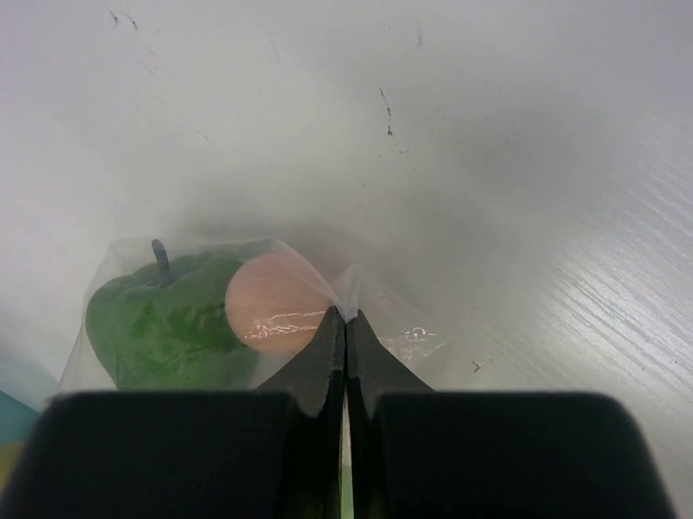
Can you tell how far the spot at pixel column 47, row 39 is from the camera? 11.9 inches
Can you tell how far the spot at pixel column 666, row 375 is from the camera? 6.7 inches
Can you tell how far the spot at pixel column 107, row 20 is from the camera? 10.9 inches
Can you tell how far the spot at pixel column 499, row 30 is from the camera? 7.3 inches
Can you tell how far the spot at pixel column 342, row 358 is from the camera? 4.0 inches
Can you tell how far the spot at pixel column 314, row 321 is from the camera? 6.6 inches
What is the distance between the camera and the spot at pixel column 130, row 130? 10.9 inches
